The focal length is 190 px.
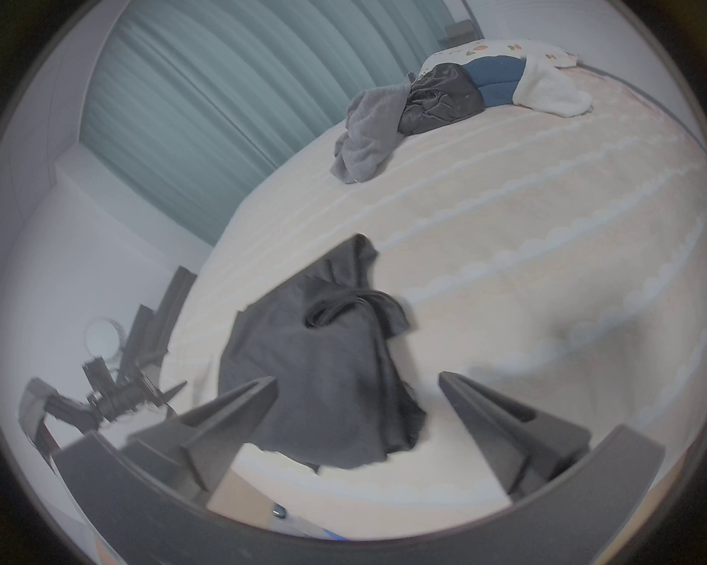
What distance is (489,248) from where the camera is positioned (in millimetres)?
141

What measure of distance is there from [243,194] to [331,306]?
6.503ft

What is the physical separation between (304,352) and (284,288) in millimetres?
102

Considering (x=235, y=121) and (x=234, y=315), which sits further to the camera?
(x=235, y=121)

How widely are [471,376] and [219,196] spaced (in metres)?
2.282

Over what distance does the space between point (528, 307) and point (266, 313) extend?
0.275m

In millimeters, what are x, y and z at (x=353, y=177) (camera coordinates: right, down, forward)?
(1, -191, 319)

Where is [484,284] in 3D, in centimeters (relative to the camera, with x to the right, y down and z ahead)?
(10.3, 0.1, 13.1)

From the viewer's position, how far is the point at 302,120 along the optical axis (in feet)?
3.608

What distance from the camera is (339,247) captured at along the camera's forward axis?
0.234 metres

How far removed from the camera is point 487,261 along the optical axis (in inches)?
5.40

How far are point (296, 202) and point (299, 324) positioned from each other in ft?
1.284

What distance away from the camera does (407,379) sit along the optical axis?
5.16 inches

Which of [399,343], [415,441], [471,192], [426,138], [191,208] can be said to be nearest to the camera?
[415,441]

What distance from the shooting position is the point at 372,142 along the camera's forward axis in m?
0.278

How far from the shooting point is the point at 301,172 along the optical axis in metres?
0.650

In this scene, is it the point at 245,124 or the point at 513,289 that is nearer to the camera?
the point at 513,289

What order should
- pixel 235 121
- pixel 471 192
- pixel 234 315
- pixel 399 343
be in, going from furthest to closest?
pixel 235 121, pixel 234 315, pixel 471 192, pixel 399 343

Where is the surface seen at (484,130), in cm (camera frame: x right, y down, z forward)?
(20.8, -24.2, 21.3)

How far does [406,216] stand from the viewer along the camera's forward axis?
0.705ft

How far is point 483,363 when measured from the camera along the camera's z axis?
10.7 cm

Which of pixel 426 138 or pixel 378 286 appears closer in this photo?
pixel 378 286

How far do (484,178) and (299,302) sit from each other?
0.842 ft
